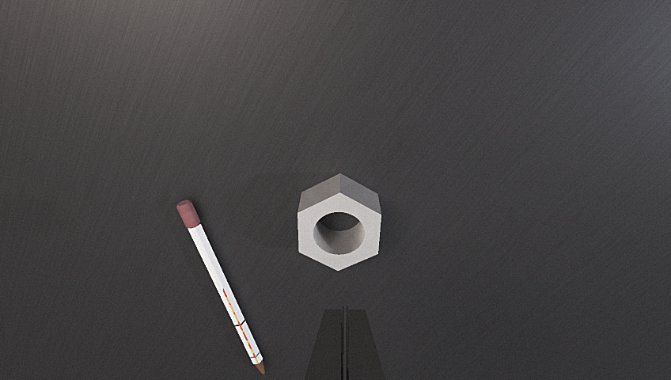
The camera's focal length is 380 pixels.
<question>Need depth of the pencil seen at column 219, row 280 from the camera. Use m.</question>
<answer>0.211</answer>
<question>Between the point at column 74, row 282 and the pencil seen at column 219, row 280, what's the distance (m)?</question>
<answer>0.089</answer>
<question>Work out how far the point at column 270, row 309 is from the camera's viewpoint. Use m.</question>
<answer>0.230</answer>
<question>Let me know the depth of the nut seen at column 335, row 241. Use m.</question>
<answer>0.194</answer>
